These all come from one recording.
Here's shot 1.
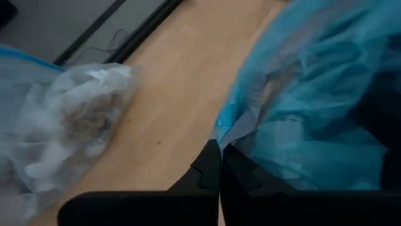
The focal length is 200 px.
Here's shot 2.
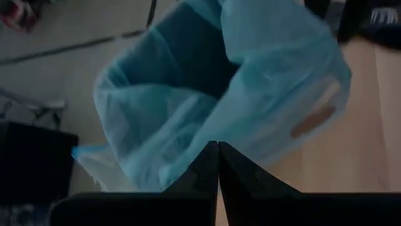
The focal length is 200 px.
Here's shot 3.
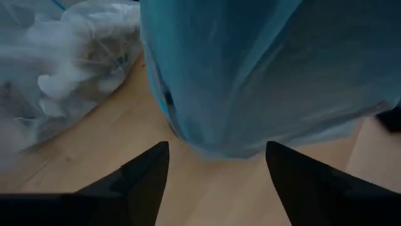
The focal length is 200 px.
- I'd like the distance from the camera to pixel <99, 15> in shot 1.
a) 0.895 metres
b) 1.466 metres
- b
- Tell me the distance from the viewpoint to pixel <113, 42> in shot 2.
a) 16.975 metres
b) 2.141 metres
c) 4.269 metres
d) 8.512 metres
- b
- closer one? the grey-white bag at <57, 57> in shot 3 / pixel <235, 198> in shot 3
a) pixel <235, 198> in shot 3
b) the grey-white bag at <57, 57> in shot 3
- b
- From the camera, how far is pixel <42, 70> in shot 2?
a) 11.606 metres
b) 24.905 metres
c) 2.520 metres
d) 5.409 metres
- c
